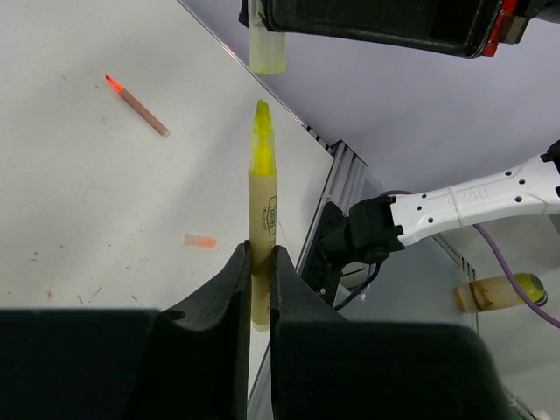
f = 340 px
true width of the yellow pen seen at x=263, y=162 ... 1 centimeter
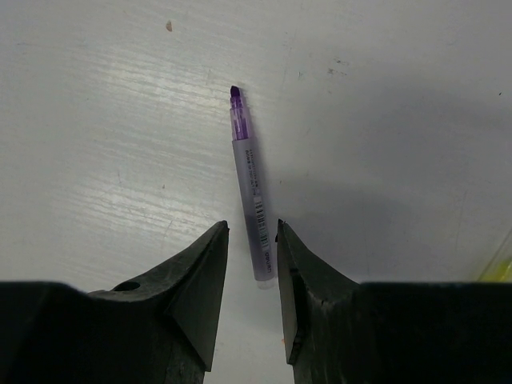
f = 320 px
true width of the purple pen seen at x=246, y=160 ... 1 centimeter
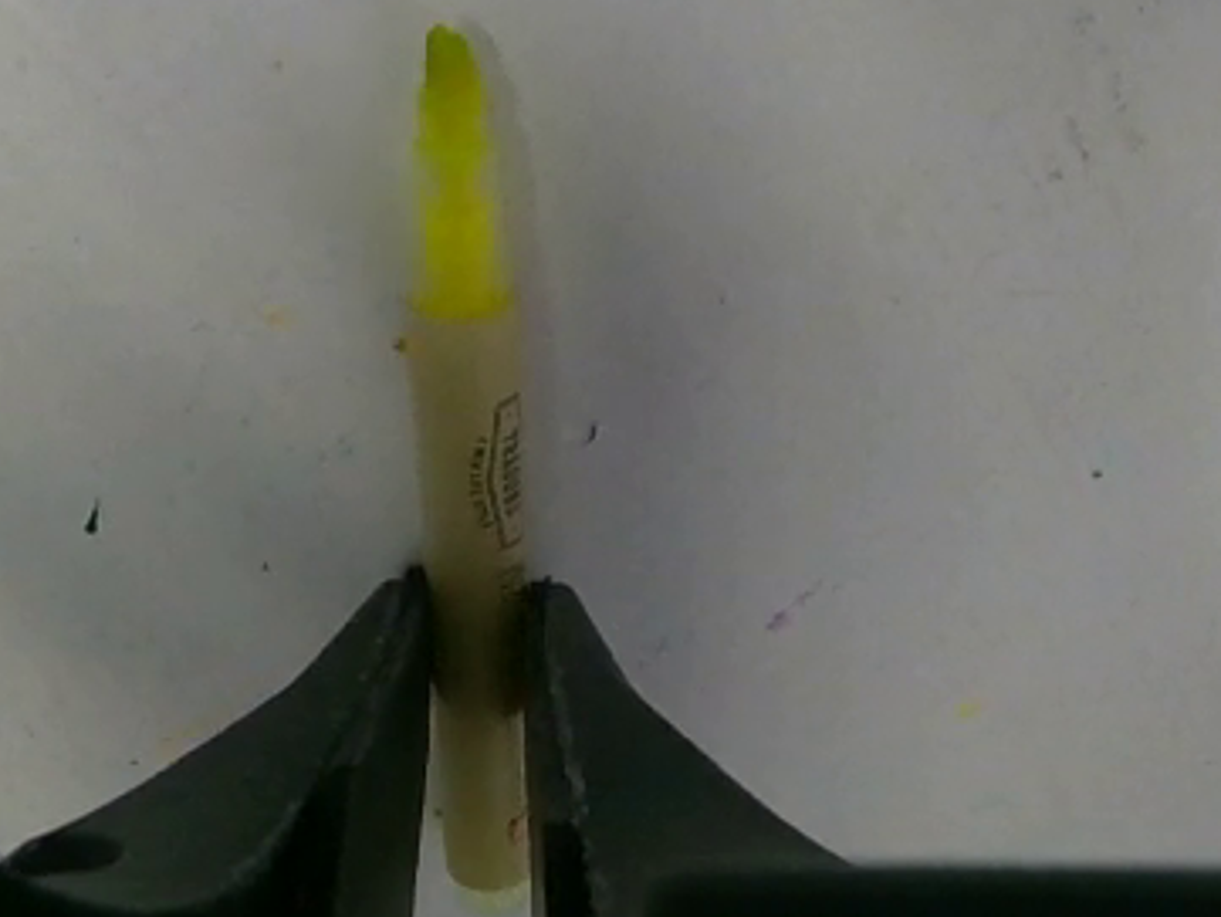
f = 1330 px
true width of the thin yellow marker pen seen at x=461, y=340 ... 1 centimeter
